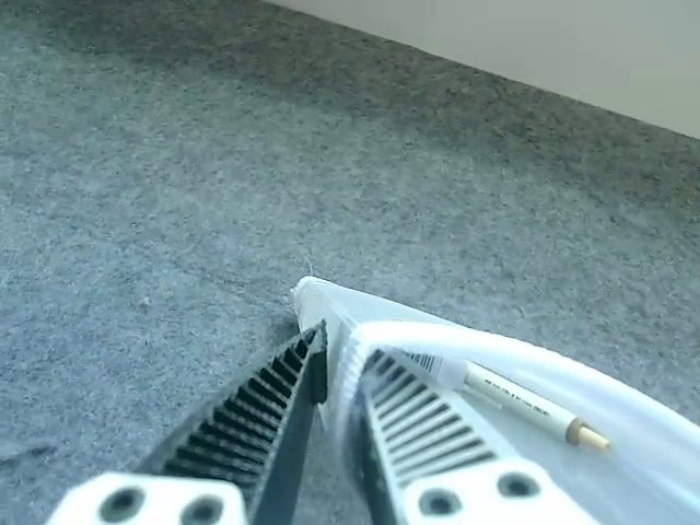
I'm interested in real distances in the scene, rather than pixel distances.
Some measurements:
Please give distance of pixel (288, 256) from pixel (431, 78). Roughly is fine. 23 centimeters.
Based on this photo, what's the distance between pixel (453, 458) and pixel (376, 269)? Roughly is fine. 25 centimeters.
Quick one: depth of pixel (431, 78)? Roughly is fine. 45 centimeters.
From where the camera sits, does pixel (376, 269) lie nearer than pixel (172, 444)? No.
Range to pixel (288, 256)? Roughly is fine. 33 centimeters.
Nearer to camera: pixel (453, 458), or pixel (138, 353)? Pixel (453, 458).
